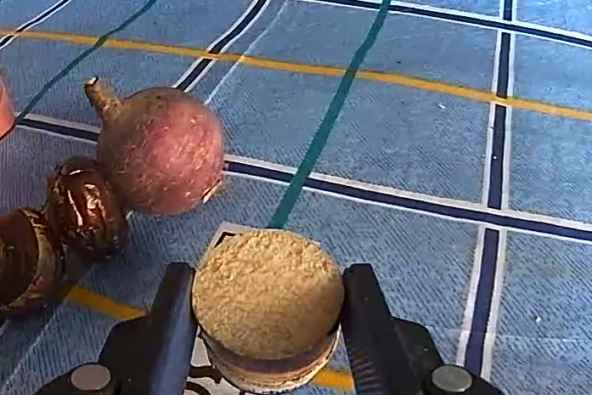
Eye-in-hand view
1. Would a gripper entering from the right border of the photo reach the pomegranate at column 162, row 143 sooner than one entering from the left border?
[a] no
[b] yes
[a] no
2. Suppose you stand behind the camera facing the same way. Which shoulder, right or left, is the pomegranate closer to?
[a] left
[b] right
[a] left
